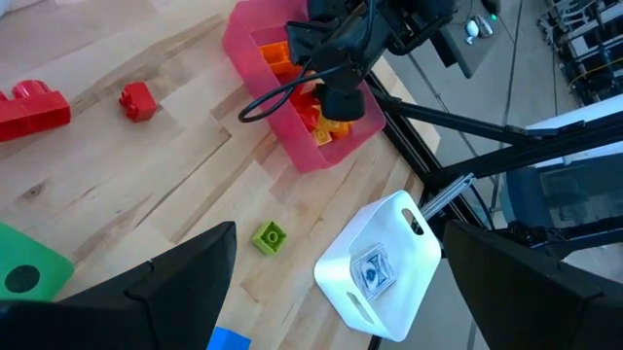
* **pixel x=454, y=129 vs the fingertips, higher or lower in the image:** higher
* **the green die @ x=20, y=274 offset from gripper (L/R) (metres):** left by 0.204
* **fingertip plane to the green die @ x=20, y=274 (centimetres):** 7.5
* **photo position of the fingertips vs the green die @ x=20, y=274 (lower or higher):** higher
